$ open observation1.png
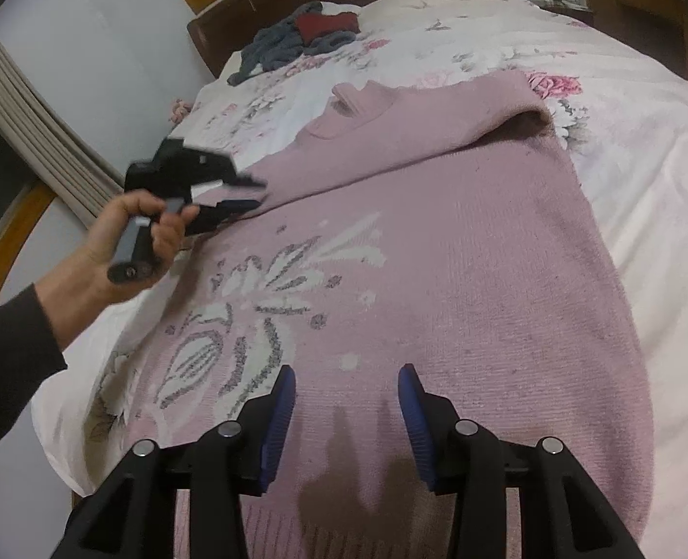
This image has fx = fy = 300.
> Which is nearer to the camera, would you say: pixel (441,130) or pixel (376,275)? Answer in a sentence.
In the comparison between pixel (441,130) and pixel (376,275), the closer to the camera is pixel (376,275).
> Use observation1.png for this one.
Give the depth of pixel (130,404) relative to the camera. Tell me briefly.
Pixel (130,404) is at a depth of 25.9 cm.
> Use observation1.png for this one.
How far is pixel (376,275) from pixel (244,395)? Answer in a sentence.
The vector from pixel (376,275) to pixel (244,395) has a length of 13.4 cm.
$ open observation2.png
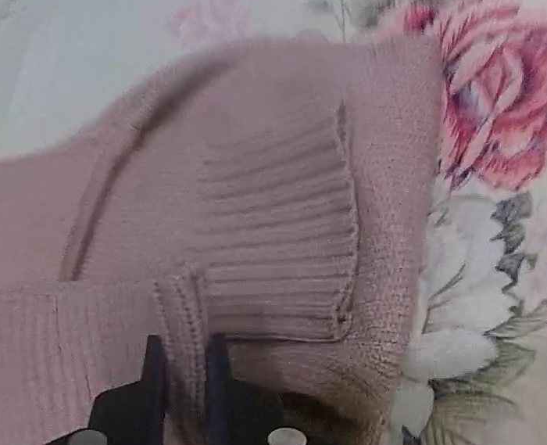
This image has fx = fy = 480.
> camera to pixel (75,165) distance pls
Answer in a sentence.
Seen from the camera, pixel (75,165) lies at a depth of 25.6 cm.
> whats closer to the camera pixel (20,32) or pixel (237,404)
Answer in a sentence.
Between pixel (20,32) and pixel (237,404), the lens is nearest to pixel (237,404).
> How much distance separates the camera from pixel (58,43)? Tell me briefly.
The camera depth at pixel (58,43) is 36.6 cm.
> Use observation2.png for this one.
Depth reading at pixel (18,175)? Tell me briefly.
In camera coordinates, pixel (18,175) has a depth of 27.8 cm.
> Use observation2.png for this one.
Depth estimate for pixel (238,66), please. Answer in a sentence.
From where the picture was taken, pixel (238,66) is about 23.5 cm away.
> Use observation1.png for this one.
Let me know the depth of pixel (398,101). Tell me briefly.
The photo places pixel (398,101) at a depth of 37.2 cm.
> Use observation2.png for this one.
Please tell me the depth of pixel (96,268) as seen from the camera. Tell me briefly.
The distance from the camera to pixel (96,268) is 22.4 cm.
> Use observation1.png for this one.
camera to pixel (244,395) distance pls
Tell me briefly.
The range from the camera to pixel (244,395) is 20.4 cm.
